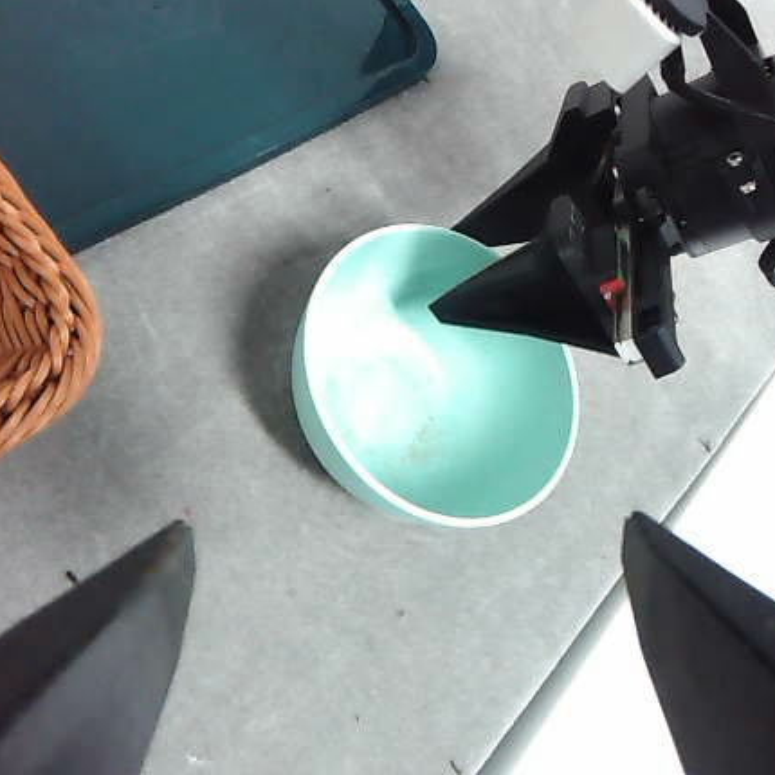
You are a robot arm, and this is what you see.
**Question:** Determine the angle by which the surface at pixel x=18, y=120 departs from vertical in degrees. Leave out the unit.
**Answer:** 89

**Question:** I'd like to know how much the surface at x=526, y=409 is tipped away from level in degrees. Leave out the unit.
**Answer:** 64

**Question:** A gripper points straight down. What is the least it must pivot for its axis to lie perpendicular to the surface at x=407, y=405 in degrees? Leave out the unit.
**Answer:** 1

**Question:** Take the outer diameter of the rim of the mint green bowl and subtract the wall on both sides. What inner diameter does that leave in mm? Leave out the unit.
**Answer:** 116

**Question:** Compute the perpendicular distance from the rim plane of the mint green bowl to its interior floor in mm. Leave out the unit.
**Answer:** 51

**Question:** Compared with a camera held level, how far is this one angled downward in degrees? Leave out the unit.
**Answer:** 57

